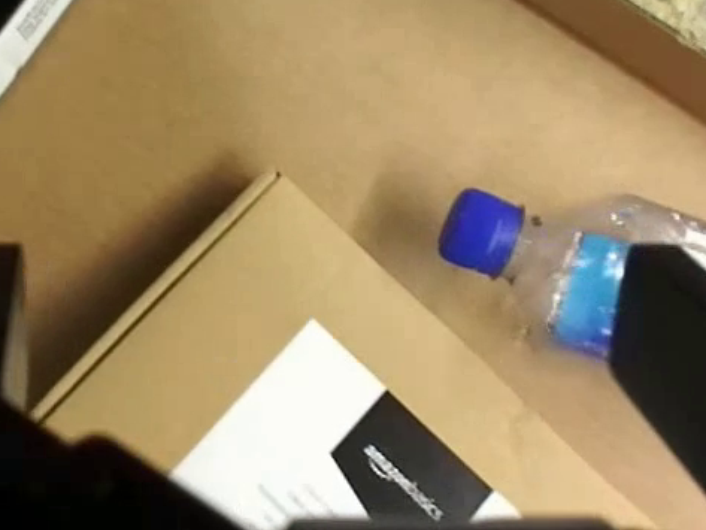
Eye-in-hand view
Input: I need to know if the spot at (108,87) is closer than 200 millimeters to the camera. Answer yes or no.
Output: no
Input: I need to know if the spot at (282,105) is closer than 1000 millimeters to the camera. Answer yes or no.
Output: yes
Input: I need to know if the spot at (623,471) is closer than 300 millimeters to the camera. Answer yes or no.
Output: no
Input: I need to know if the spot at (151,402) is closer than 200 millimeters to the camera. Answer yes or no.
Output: no
